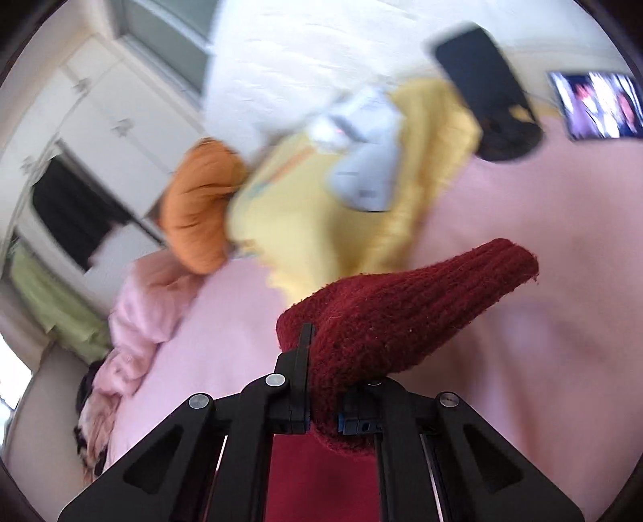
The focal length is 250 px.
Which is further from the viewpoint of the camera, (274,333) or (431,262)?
(274,333)

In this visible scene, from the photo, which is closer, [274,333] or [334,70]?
[274,333]

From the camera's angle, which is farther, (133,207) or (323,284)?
(133,207)

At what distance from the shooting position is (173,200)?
0.51 m

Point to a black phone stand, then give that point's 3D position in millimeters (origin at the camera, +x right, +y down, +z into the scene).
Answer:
(486, 96), at (163, -169, 154)

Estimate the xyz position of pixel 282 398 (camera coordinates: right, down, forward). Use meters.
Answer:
(-0.012, 0.040, 0.070)

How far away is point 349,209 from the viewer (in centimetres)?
21.6

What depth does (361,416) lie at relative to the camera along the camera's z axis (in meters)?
0.07

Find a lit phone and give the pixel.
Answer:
(595, 105)

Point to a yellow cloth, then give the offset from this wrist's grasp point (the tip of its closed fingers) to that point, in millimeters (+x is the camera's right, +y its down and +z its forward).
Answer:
(322, 209), offset (1, -90, 84)

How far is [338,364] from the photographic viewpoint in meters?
0.08

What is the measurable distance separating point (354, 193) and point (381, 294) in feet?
0.48

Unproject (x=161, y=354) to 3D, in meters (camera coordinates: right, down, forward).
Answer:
(-0.492, 0.261, 0.622)

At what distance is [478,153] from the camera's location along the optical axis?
20.0 centimetres

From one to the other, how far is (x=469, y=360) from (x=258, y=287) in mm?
353

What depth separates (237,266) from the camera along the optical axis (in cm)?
56.1

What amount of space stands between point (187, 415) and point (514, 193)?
0.814ft

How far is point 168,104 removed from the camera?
3.485ft

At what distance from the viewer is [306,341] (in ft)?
0.32

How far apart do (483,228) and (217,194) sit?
583 mm
